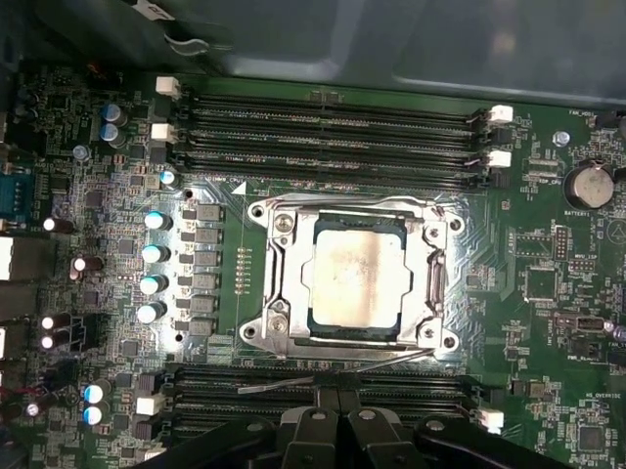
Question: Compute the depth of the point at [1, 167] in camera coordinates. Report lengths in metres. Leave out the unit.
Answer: 0.171

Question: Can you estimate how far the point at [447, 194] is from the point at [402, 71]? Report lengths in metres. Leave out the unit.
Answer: 0.061

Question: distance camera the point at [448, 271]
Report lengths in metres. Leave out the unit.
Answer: 0.187

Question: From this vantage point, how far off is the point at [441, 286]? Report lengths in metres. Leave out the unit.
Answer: 0.182

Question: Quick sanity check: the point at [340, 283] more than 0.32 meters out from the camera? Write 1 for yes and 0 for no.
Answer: 0

